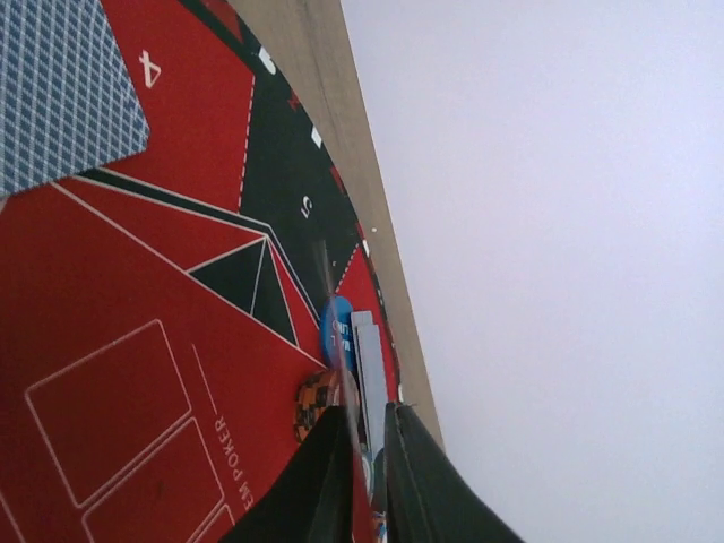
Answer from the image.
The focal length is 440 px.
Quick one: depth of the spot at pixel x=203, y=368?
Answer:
Maybe 162 millimeters.
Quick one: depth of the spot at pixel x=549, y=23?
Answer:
Maybe 335 millimeters.
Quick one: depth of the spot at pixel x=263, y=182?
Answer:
Maybe 216 millimeters.
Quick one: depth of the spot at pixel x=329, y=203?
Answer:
Maybe 288 millimeters.
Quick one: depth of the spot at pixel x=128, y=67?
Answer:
Maybe 147 millimeters.
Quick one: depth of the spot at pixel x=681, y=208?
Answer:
Maybe 351 millimeters.
